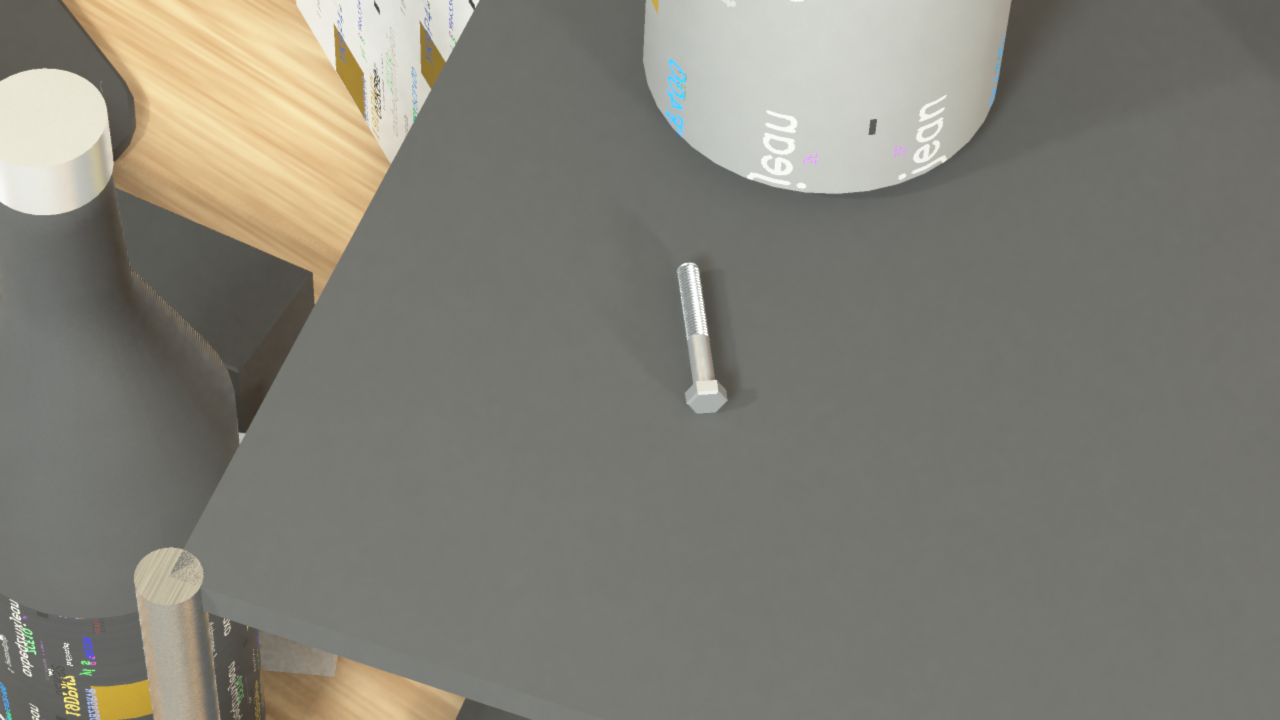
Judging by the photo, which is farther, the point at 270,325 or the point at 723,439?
the point at 270,325

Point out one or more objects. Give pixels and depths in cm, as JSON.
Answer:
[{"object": "bolt", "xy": [698, 344], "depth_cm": 79.1}]

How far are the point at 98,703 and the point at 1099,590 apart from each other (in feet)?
1.03

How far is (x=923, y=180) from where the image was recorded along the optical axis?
0.83 metres

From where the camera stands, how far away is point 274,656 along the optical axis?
1088mm

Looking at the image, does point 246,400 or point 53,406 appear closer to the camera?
point 53,406

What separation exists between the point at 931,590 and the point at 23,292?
239mm

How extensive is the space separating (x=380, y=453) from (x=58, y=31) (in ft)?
1.64

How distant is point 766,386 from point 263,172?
0.46 metres

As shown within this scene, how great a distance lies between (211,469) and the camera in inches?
35.85

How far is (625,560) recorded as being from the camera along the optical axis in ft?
2.50

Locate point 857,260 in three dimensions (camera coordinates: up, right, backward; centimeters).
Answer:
(2.2, 4.9, -81.5)

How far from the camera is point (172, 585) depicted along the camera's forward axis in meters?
0.76

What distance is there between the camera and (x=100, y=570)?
911 millimetres

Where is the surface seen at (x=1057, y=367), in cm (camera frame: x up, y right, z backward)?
(-0.2, 9.2, -79.8)

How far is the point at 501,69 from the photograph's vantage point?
33.33 inches

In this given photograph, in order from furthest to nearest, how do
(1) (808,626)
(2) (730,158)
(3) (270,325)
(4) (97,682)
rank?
(3) (270,325) → (4) (97,682) → (2) (730,158) → (1) (808,626)

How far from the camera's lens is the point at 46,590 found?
0.92 meters
